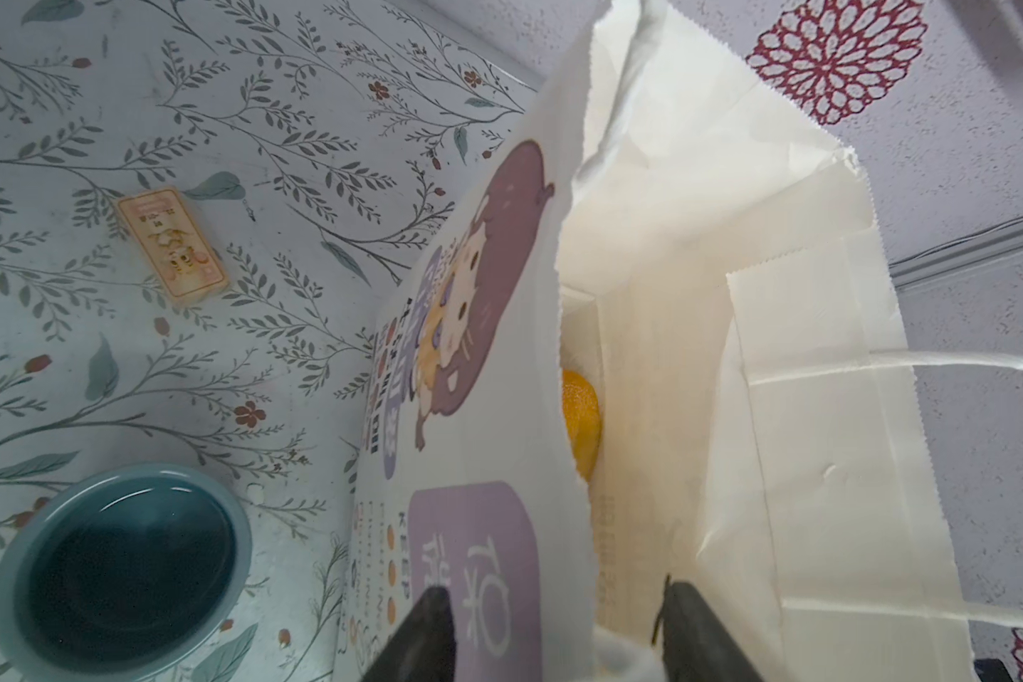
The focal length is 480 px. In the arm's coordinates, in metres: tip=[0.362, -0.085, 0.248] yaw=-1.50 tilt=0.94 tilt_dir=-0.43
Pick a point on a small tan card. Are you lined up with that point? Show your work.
Small tan card: pixel (161, 222)
Where the gripper would land if lowered vertically: (561, 613)
Offset right in the picture: about -0.114 m
Offset up in the picture: about 0.162 m
Picture right, in the arm's axes = (cos(yaw), sin(yaw)) = (cos(-1.50), sin(-1.50)) = (0.071, -0.997)
Picture up, in the arm's axes = (-sin(yaw), cos(yaw)) = (0.997, 0.071)
Move = offset right * picture right + offset up * picture up = -0.114 * (0.071, -0.997) + 0.162 * (0.997, 0.071) = (0.153, 0.125) m
Target = tip + move = (0.362, -0.085) + (0.153, 0.125) = (0.515, 0.040) m
Length of the move = sqrt(0.153^2 + 0.125^2) = 0.198 m
Lined up (within 0.02 m)? 0.198 >= 0.02, so no
